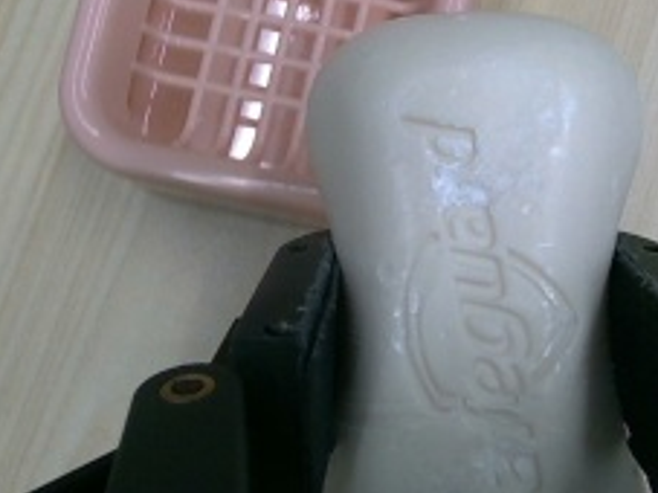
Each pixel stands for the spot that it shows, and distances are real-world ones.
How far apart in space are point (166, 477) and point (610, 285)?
0.06 metres

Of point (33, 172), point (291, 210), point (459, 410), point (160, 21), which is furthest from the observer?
point (33, 172)

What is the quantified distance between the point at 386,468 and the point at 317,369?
0.01 m

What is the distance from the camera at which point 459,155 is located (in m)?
0.07

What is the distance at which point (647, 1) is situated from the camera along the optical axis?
16.0 centimetres

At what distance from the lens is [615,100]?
2.94 inches

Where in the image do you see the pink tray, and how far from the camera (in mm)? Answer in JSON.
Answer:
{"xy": [276, 24], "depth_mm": 160}

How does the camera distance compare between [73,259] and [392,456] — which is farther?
[73,259]

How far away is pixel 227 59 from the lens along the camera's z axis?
160 mm

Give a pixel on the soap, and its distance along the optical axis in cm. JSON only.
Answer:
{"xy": [476, 271], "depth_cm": 7.1}

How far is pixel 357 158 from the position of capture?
0.254 ft

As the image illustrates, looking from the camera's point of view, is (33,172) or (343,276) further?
(33,172)

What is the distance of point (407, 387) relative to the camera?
0.233 feet

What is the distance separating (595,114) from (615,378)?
33 mm

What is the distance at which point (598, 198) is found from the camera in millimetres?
74

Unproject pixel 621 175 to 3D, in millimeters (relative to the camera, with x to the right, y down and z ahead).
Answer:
(37, -9, 76)

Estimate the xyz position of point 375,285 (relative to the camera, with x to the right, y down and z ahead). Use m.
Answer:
(0.006, 0.005, 0.075)

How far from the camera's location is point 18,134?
0.18m

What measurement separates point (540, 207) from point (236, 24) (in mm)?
113
